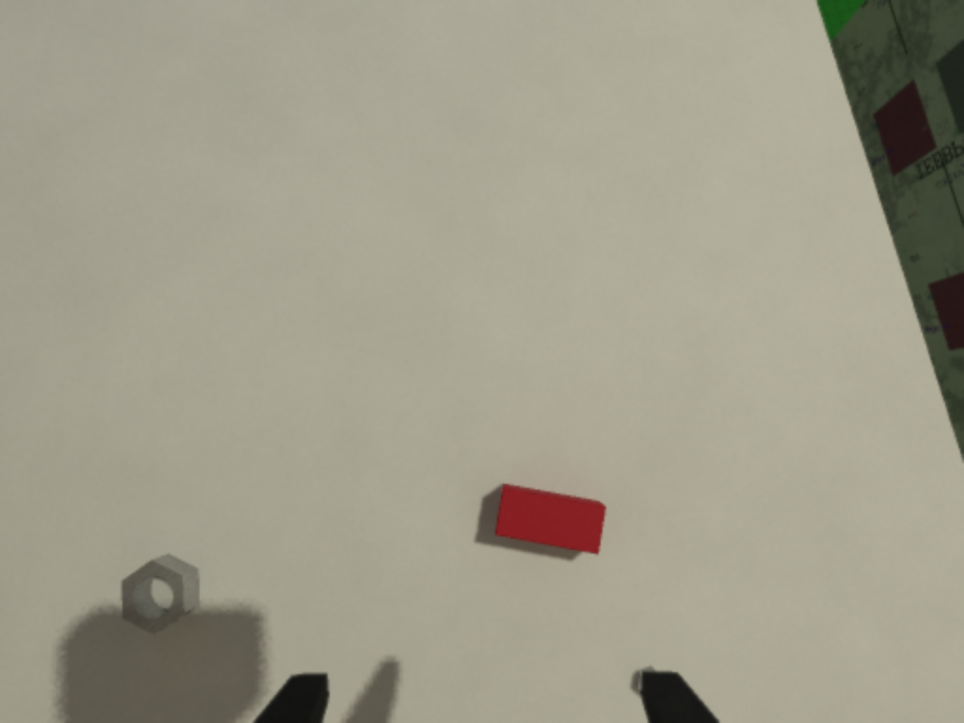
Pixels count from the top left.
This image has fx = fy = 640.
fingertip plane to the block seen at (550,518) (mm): 134
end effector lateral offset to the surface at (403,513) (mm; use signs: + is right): -34
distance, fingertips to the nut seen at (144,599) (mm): 217
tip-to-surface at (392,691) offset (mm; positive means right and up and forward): (-37, -117, 131)
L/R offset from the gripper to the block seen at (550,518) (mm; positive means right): 26
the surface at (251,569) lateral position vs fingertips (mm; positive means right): -99
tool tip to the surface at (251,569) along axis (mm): 150
